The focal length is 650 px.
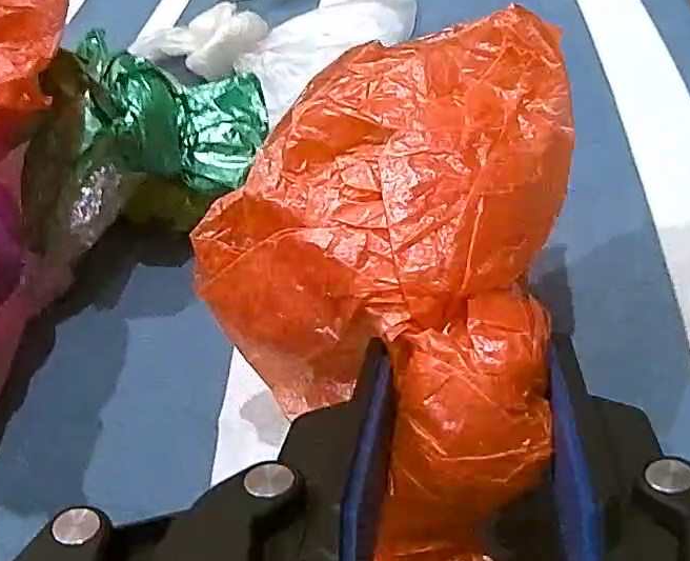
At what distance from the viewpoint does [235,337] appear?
0.492ft

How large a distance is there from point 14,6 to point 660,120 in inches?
9.08

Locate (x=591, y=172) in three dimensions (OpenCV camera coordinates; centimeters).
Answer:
(8.0, -3.5, 19.8)

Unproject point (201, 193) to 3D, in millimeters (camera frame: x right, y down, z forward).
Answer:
(-50, -29, 220)

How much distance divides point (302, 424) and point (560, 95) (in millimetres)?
90

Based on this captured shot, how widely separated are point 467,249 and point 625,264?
0.264 ft

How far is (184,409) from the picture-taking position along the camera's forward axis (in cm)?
19.2

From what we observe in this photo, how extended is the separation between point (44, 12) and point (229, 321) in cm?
13.5

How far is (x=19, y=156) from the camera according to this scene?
220mm

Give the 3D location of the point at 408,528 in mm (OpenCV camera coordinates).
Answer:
(10, 45, 111)

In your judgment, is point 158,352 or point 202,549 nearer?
point 202,549

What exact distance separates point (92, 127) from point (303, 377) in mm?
131

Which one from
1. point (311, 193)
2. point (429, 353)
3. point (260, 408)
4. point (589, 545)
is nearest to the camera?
point (589, 545)

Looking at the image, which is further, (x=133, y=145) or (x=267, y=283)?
(x=133, y=145)

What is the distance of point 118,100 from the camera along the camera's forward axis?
8.22 inches

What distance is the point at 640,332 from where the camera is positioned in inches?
6.24

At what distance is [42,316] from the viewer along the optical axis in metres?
0.24

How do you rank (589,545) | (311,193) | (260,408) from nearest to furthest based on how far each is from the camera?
1. (589,545)
2. (311,193)
3. (260,408)

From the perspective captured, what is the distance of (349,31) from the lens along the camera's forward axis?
277 mm

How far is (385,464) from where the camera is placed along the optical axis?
10.2 centimetres

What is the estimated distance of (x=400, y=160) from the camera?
0.13 meters

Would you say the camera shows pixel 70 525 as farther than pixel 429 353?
No

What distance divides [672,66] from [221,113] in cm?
17.1
